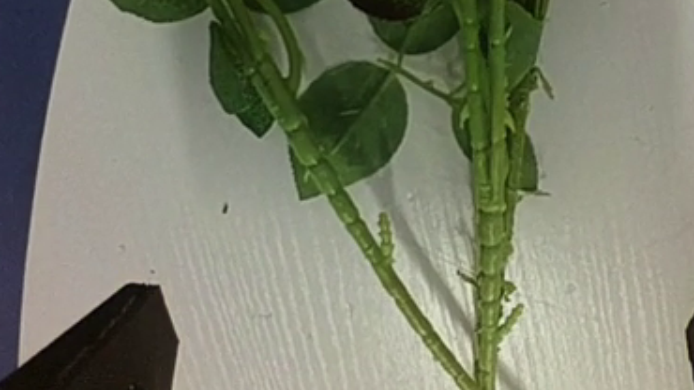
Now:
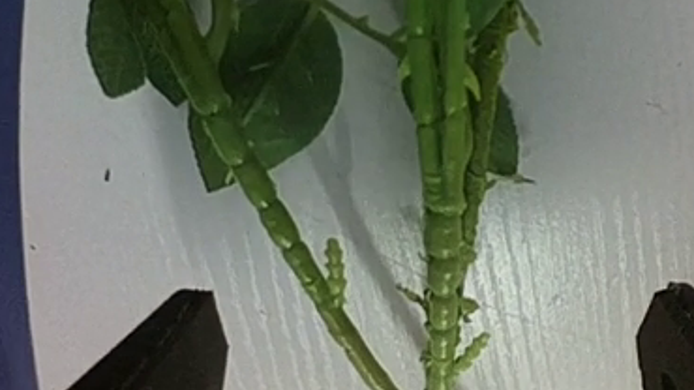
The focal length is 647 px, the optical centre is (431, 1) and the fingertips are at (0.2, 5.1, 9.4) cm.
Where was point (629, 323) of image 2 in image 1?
[627, 305]
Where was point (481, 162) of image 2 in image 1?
[514, 180]
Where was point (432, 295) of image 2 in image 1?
[481, 274]
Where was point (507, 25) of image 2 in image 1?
[530, 85]
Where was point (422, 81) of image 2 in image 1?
[477, 121]
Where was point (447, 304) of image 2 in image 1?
[493, 281]
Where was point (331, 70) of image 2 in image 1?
[399, 117]
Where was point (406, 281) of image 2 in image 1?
[457, 274]
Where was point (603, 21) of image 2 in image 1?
[595, 81]
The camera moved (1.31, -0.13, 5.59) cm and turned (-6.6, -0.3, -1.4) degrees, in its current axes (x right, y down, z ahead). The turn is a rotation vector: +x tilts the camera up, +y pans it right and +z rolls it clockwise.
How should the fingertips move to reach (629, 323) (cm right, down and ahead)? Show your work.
Match in image 1: (627, 305)
Lens distortion: large, but it has little effect on this depth
Corrected for the turn = (627, 305) rotated by (6.6, 0.3, 1.4) degrees = (615, 223)
Parallax in y = 223 - 323 = -100 px
Pixels from centre = 223 - 1 = 222 px
Depth = (focal length * move down - pixels from centre * move ahead) / parallax = (647 * (-0.13) - 222 * 5.59) / (-100) = (-84.11 - 1240.98) / (-100) = -1325.09 / (-100) = 13.3 cm
Right of the camera: about 4.6 cm
Down from the camera: about 7.5 cm
From the fingertips = (right, down, depth) - fingertips = (4.6, 7.5, 13.3) - (0.2, 5.1, 9.4) = (4.4, 2.4, 3.9) cm
Is that point where the fingertips would close? no
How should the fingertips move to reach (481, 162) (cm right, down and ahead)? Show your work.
Match in image 1: (514, 180)
Lens distortion: too large to triangulate
Depth by eye: about 11.9 cm
Right of the camera = (x - centre x) * depth / focal length = (481 - 431) * 11.9 / 647 = 0.9 cm
Down from the camera = (y - centre y) * depth / focal length = (162 - 1) * 11.9 / 647 = 3.0 cm
From the fingertips = (right, down, depth) - fingertips = (0.9, 3.0, 11.9) - (0.2, 5.1, 9.4) = (0.7, -2.1, 2.5) cm
Is that point where the fingertips would close? no
